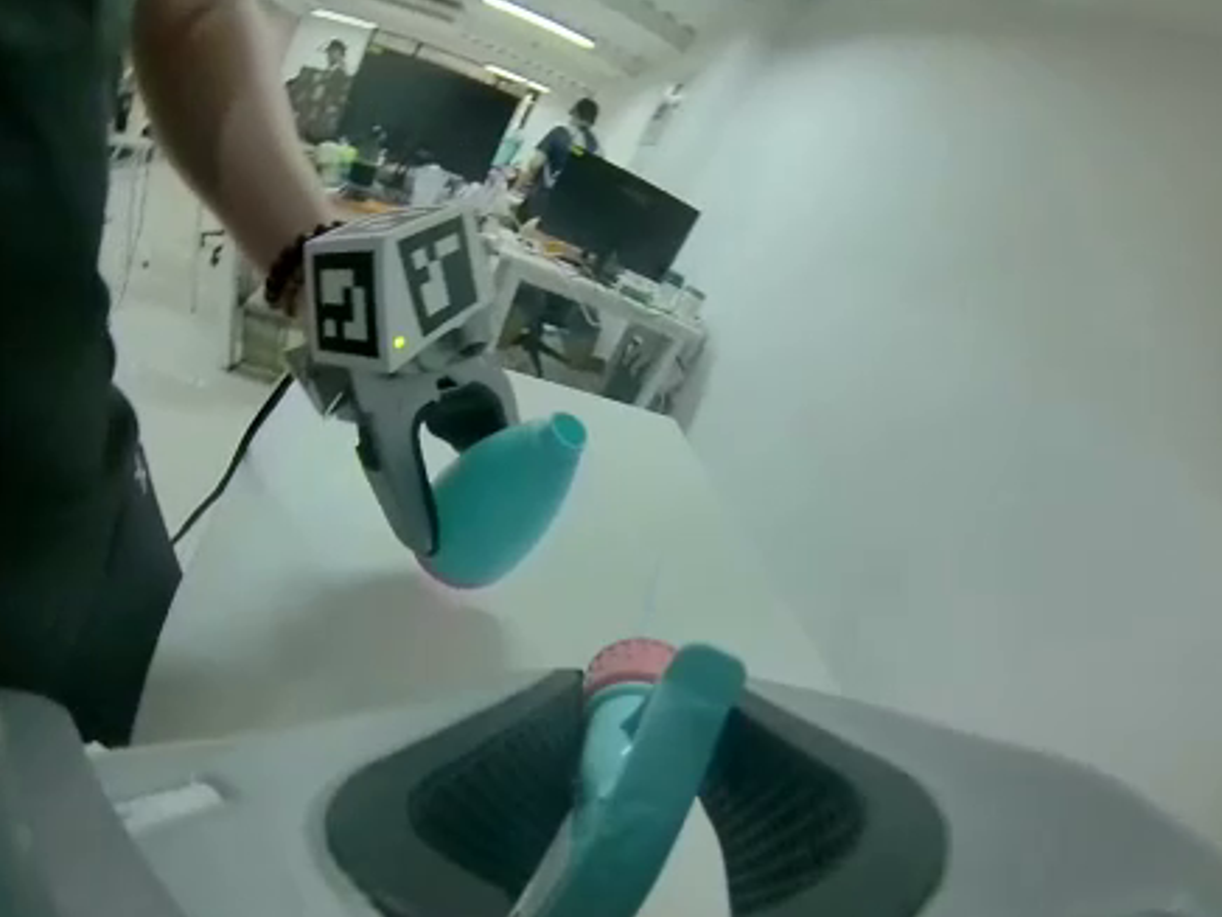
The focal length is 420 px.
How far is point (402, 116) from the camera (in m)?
1.107
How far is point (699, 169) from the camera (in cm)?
225.3
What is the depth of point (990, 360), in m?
0.866
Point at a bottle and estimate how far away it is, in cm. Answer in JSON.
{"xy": [503, 497], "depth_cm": 23.4}
